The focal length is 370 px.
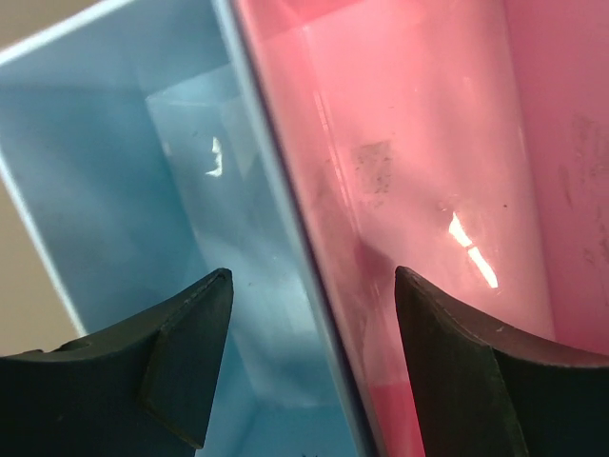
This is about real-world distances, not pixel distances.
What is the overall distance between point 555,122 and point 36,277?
248 millimetres

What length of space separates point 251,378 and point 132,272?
8.8 cm

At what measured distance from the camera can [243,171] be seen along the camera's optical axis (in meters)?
0.168

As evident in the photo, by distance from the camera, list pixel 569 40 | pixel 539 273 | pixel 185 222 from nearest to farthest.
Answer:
pixel 569 40 < pixel 539 273 < pixel 185 222

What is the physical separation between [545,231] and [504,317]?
0.131 feet

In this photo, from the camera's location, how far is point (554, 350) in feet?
0.224

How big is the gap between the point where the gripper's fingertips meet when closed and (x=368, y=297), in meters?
0.032

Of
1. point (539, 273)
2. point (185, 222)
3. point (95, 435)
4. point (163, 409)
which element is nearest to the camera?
point (95, 435)

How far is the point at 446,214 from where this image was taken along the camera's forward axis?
15.2cm

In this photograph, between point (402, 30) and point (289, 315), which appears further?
point (289, 315)

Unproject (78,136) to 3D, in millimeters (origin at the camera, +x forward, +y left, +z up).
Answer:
(143, 89, 36)

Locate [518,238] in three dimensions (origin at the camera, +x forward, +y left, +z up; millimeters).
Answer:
(149, -84, -4)

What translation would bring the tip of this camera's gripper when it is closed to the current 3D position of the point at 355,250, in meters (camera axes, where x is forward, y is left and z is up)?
(0.012, -0.019, 0.010)

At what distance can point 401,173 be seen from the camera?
15.1cm

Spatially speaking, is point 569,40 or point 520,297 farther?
point 520,297

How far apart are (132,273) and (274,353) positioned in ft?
0.273

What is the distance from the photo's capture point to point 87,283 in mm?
136

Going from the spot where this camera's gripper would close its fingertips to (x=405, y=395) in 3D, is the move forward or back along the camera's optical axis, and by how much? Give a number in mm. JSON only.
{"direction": "forward", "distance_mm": 23}

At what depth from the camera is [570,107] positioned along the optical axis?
13.1 centimetres

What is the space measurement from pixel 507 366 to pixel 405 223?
0.322 ft

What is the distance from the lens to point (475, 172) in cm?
14.5

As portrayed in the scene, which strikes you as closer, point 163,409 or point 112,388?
point 112,388

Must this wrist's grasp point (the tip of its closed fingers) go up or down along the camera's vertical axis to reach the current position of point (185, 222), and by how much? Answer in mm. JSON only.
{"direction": "up", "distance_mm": 22}

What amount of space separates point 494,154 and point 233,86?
4.29 inches

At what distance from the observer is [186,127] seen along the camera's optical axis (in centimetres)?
16.8

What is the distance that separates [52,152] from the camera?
0.440 ft

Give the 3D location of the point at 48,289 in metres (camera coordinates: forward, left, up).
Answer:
(0.193, 0.138, -0.032)
